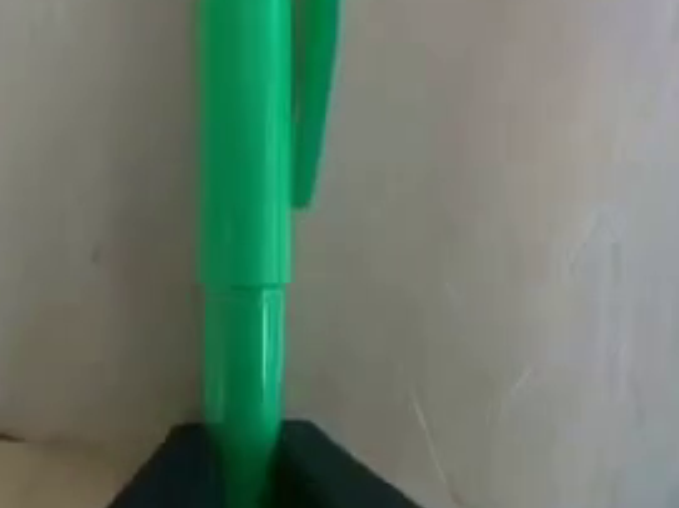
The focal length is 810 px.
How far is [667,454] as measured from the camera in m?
0.092

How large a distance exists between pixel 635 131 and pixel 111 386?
5.7 centimetres

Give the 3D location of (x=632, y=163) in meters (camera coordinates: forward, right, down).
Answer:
(0.088, 0.028, -0.009)

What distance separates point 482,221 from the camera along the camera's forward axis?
0.085 meters

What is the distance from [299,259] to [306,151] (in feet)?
0.034

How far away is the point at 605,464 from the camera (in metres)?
0.091

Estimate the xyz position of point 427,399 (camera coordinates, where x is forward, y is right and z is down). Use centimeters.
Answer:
(8.5, 0.9, 1.5)

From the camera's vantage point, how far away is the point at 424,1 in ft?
0.266

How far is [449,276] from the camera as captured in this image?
0.084 m

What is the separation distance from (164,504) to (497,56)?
5.2 centimetres

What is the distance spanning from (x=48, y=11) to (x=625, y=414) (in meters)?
0.070

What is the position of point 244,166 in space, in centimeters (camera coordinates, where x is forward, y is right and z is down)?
(7.7, -0.9, -0.8)

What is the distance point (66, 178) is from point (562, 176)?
0.158 feet

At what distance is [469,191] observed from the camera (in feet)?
0.276

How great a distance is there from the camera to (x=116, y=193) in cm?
7.5

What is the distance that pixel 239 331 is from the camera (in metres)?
0.078

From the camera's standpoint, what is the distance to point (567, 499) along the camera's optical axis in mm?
90
